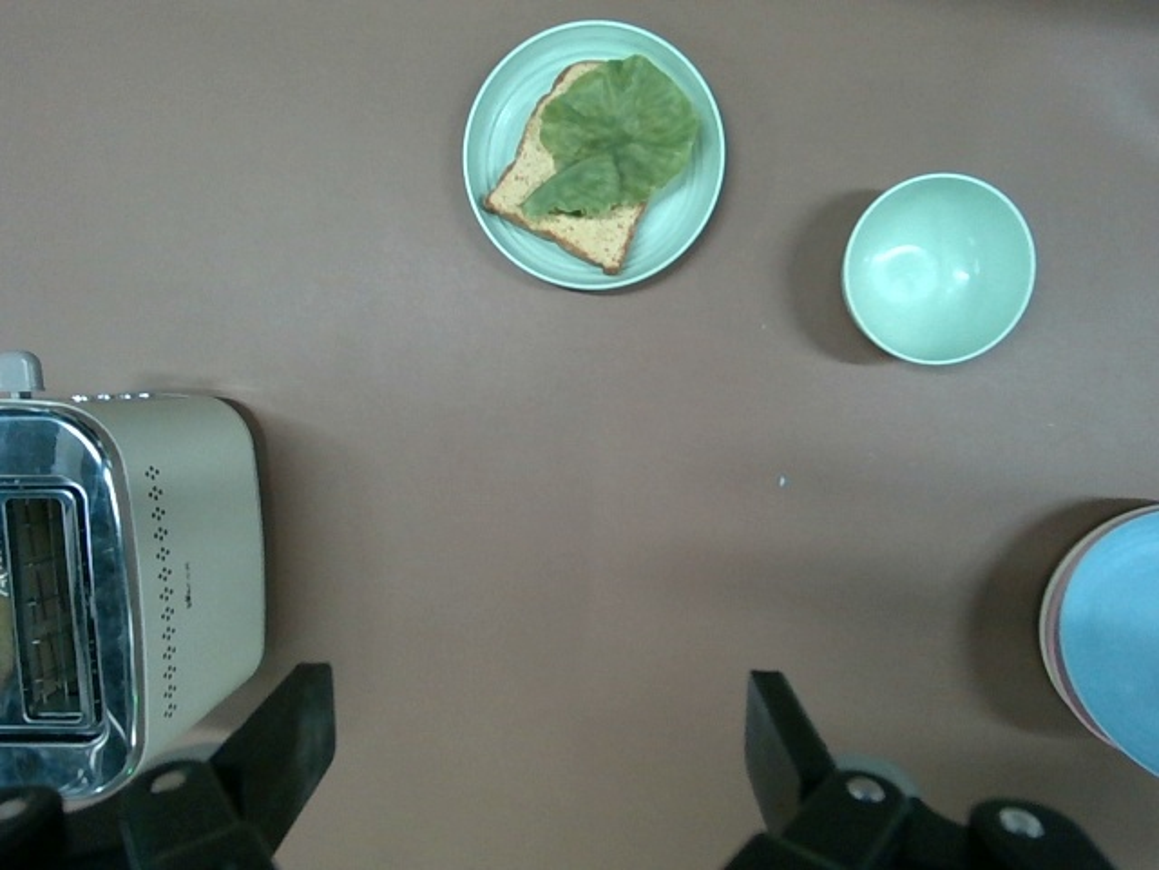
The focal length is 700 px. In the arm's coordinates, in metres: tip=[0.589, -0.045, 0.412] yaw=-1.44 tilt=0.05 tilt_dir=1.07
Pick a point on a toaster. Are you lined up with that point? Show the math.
Toaster: pixel (127, 580)
Going straight down, the gripper lands at: (595, 490)
Error right in the image ≈ -0.278 m
Error up in the image ≈ -0.031 m
Image right, in the arm's axes = (cos(yaw), sin(yaw)) = (cos(-1.44), sin(-1.44)) = (0.130, -0.991)
Image up, in the arm's axes = (-sin(yaw), cos(yaw)) = (0.991, 0.130)
Move = error right × image right + error up × image up = -0.278 × (0.130, -0.991) + (-0.031) × (0.991, 0.130) = (-0.067, 0.271) m
Target = tip + move = (0.589, -0.045) + (-0.067, 0.271) = (0.522, 0.226) m
Length of the move = √((-0.067)² + 0.271²) = 0.279 m
Lined up (within 0.02 m)? 0.279 ≥ 0.02, so no
